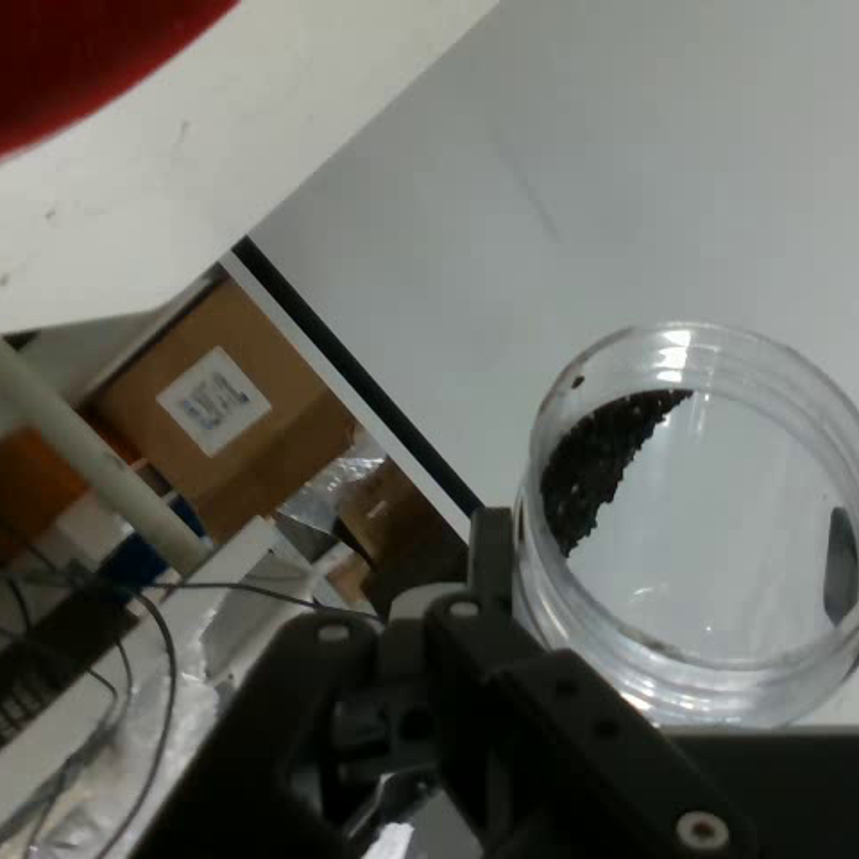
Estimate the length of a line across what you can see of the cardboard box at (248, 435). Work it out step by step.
Physical size: about 23.6 cm
Endpoints: (160, 340), (296, 488)
Apparent size = sqrt((296 - 160)^2 + (488 - 340)^2) = 201 px
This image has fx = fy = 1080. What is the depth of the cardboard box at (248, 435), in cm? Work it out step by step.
Distance = focal length * physical size / apparent size = 1080 * 23.6 / 201 = 126.8 cm
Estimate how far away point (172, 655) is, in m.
0.891
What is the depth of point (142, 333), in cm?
123.3
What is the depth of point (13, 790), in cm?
68.9
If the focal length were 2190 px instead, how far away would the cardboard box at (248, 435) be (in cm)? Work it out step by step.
Distance = focal length * physical size / apparent size = 2190 * 23.6 / 201 = 257.1 cm
